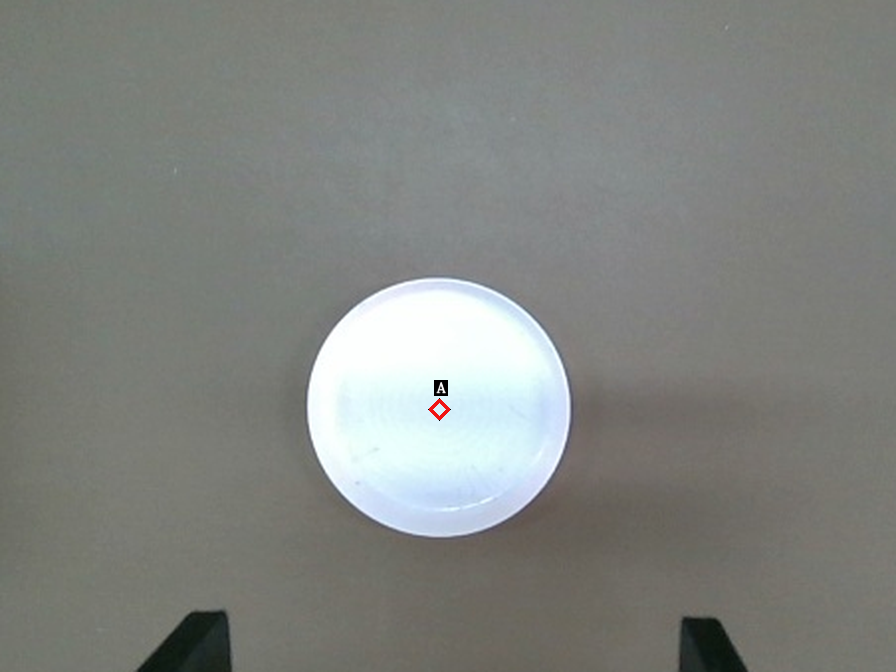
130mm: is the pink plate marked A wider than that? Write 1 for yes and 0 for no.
1

